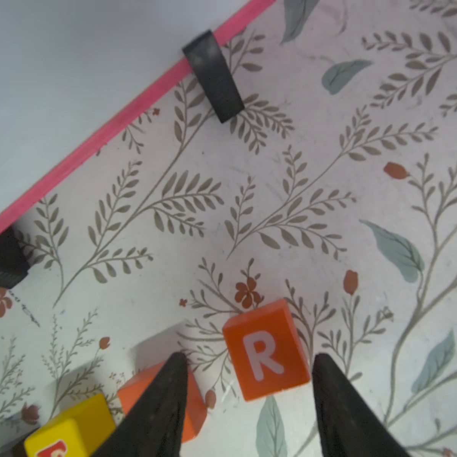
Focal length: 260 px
Input: distance gripper fingertips→the pink bar @ 41,187?
Output: 118 millimetres
Input: how far do I still have to push forward to be even with the block @ 259,334
Output: 14 millimetres
Input: I'm trying to aim at the block @ 259,334 — tell me the sideways and up/down shift.
Output: right 3 millimetres, then up 2 millimetres
